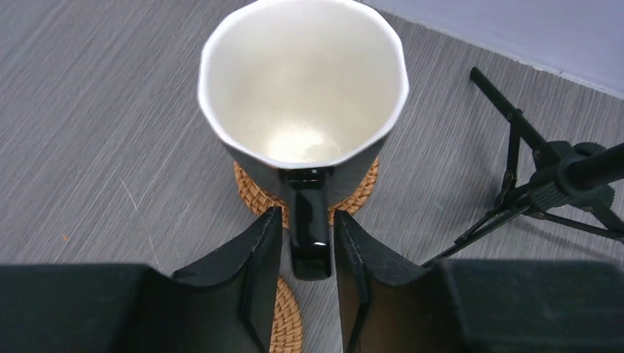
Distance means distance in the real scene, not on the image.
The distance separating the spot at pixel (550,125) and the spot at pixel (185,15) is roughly 12.5 inches.
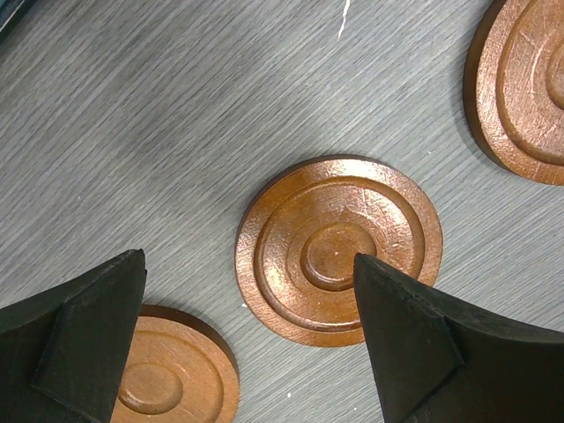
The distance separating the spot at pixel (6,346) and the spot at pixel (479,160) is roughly 8.3 inches.
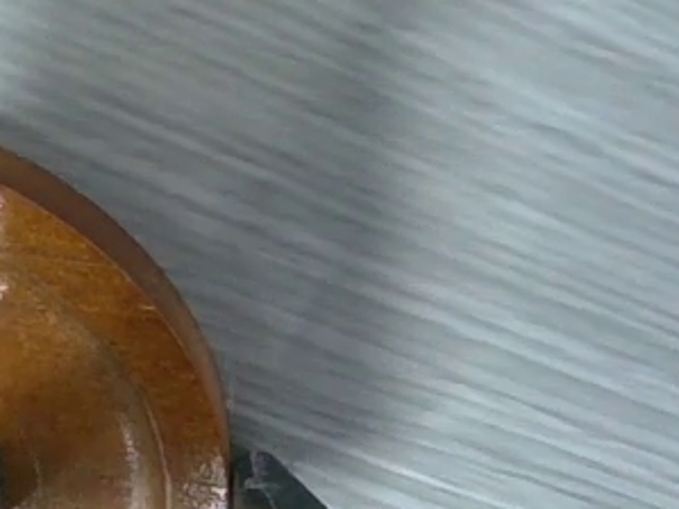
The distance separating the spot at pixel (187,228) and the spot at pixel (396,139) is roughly 1.1 inches.
